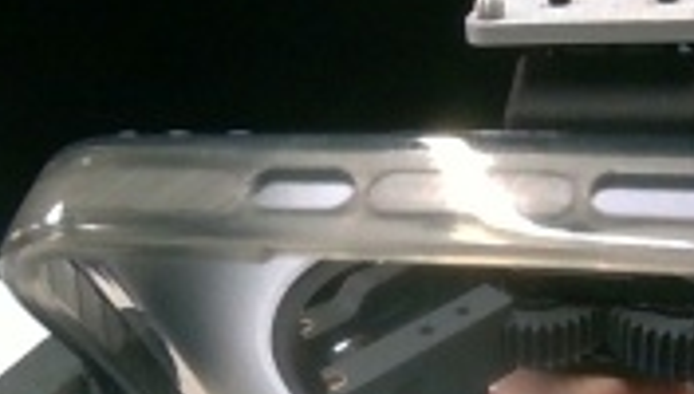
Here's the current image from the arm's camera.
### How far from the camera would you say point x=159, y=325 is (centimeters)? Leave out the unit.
7.3

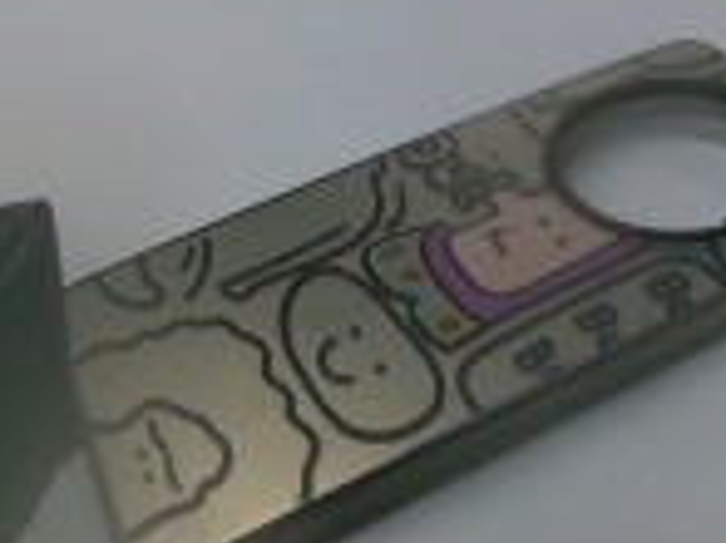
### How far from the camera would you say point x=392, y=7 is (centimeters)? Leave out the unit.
31.7

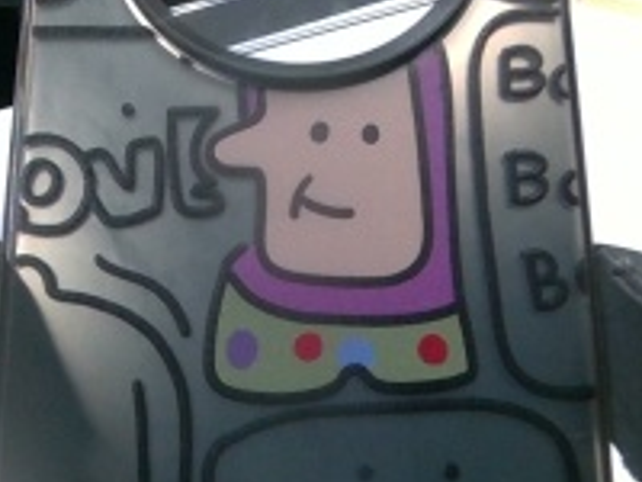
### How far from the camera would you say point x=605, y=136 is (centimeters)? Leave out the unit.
36.2

